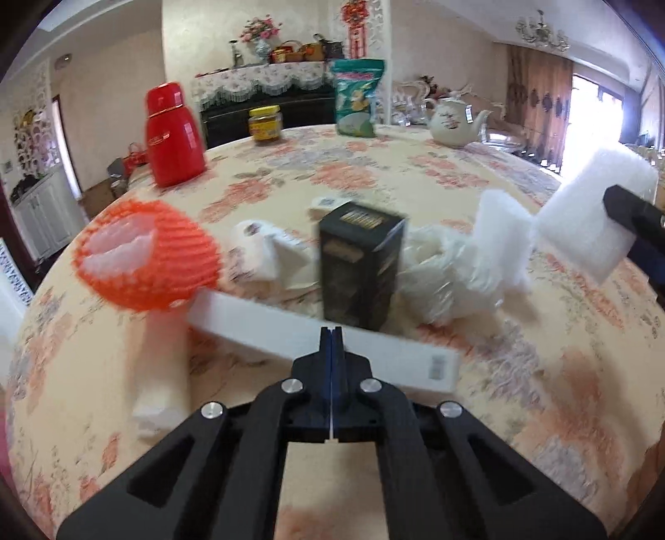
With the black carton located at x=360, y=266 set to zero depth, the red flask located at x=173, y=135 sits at two hundred seventy-eight millimetres.
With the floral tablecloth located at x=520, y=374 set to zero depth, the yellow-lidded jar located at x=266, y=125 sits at four hundred fifty-four millimetres.
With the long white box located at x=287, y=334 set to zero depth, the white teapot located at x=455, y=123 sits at four hundred eight millimetres.
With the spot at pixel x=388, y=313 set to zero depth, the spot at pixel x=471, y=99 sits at three thousand forty-three millimetres.
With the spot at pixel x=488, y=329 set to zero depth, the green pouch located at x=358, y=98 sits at four hundred five millimetres.
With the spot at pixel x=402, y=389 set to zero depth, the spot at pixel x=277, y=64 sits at one thousand six hundred one millimetres.
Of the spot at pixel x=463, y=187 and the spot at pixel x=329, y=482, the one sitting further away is the spot at pixel x=463, y=187.
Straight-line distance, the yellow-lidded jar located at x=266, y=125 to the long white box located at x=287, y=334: six hundred forty-seven millimetres.
